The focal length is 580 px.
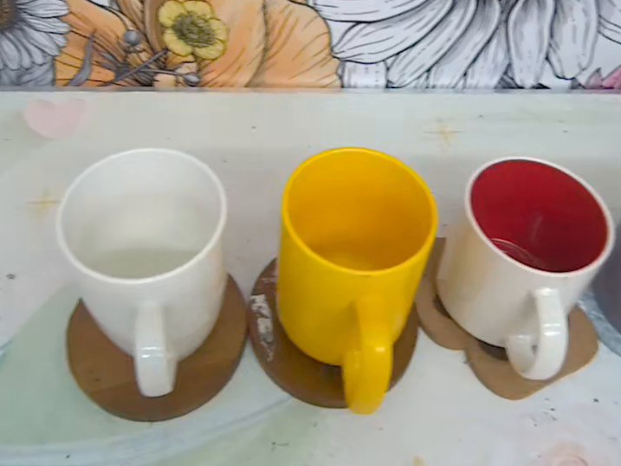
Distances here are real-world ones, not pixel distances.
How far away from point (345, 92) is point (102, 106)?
8.83 inches

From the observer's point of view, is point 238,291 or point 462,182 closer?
point 238,291

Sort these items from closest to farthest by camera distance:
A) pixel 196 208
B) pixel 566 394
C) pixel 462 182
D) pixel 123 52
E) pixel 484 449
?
pixel 196 208 → pixel 484 449 → pixel 566 394 → pixel 462 182 → pixel 123 52

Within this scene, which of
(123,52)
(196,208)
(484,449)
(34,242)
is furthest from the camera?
(123,52)

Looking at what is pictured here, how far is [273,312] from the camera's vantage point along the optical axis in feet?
1.234

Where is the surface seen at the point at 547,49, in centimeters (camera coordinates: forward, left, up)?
(54.9, -22.4, 16.4)

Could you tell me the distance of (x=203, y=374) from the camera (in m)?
0.349

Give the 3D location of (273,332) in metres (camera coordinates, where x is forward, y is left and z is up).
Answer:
(0.367, 0.024, -0.056)

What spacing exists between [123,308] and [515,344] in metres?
0.222

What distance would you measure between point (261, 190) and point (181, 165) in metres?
0.148

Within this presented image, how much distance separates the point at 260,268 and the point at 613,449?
0.240m

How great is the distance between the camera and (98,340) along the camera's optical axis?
356 millimetres

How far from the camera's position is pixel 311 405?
0.353 m

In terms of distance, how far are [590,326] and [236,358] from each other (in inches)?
9.17

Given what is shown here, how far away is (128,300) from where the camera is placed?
26.7 cm

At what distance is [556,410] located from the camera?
0.363 meters

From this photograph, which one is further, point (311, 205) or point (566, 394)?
point (566, 394)

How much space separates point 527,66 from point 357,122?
188 mm

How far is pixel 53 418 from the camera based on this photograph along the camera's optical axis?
1.108ft

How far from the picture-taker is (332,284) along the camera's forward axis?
28.6cm

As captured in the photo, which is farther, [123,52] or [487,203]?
[123,52]

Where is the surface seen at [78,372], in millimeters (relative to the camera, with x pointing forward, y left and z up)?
(343, 136, -75)

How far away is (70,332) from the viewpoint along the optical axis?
35.8 cm
